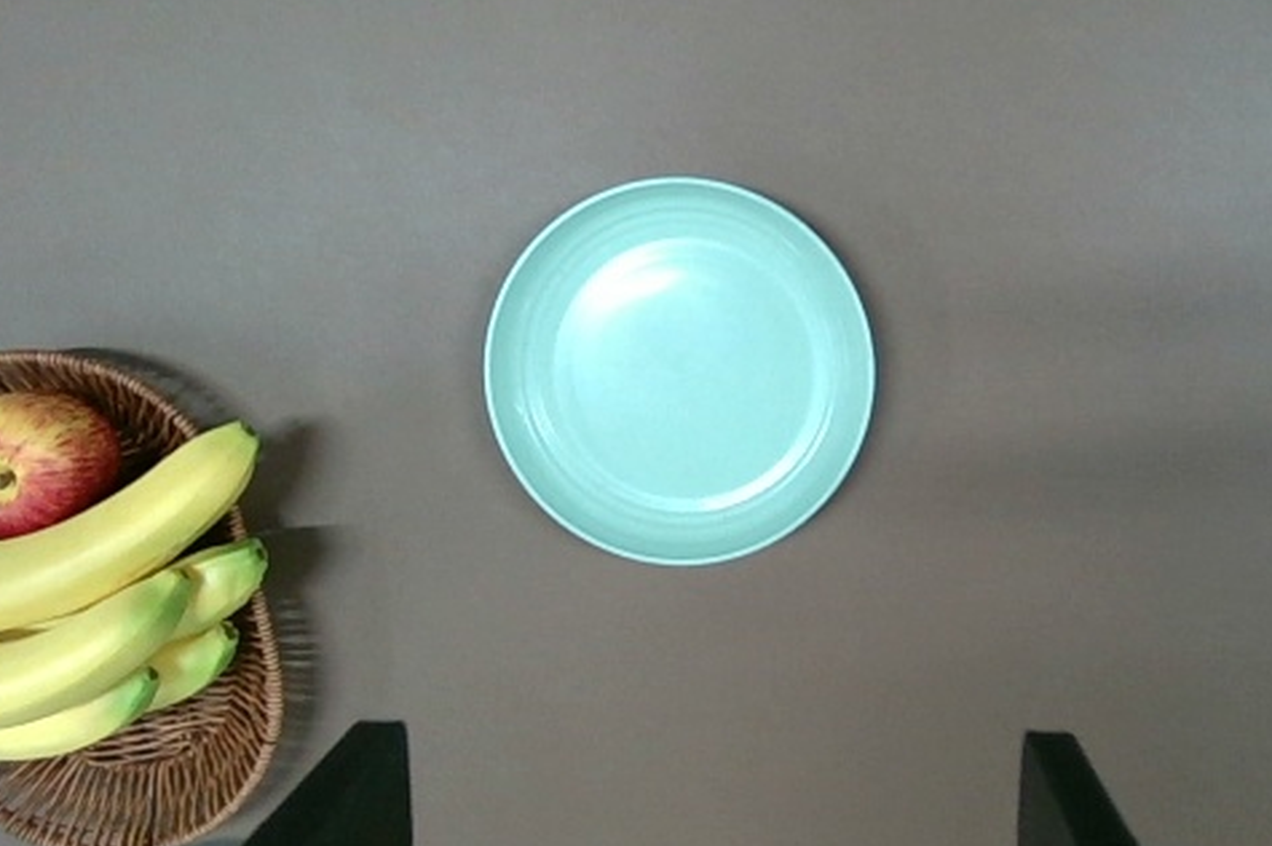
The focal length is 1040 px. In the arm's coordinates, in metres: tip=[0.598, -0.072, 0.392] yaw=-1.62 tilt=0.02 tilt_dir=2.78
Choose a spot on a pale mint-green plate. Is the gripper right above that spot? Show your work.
Pale mint-green plate: at (681, 352)
Spot straight below the gripper: (768, 438)
Gap right in the picture ≈ -0.045 m
Gap up in the picture ≈ 0.047 m
Picture right, in the arm's axes = (cos(yaw), sin(yaw)) = (cos(-1.62), sin(-1.62)) = (-0.049, -0.999)
Picture up, in the arm's axes = (-sin(yaw), cos(yaw)) = (0.999, -0.049)
Move = gap right × picture right + gap up × picture up = -0.045 × (-0.049, -0.999) + 0.047 × (0.999, -0.049) = (0.049, 0.043) m
New position = tip + move = (0.598, -0.072) + (0.049, 0.043) = (0.647, -0.029) m
Distance to move = √(0.049² + 0.043²) = 0.065 m
Lined up (within 0.02 m)? 0.065 ≥ 0.02, so no
